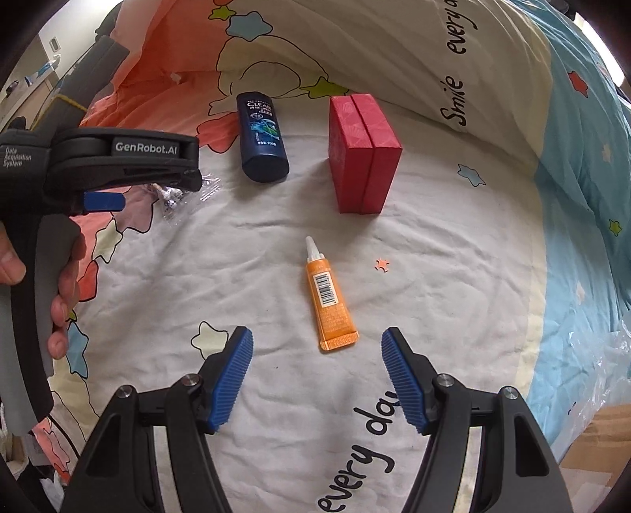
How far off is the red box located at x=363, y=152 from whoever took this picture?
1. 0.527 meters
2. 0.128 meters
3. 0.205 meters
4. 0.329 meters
2
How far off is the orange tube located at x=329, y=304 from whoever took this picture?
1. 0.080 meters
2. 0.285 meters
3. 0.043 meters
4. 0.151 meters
4
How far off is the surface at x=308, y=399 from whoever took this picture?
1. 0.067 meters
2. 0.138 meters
2
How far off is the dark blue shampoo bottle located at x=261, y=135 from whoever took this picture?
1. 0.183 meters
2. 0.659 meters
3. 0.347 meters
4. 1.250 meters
1
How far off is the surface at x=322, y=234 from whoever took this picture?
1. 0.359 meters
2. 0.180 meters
2
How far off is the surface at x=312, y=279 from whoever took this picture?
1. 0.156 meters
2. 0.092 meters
1
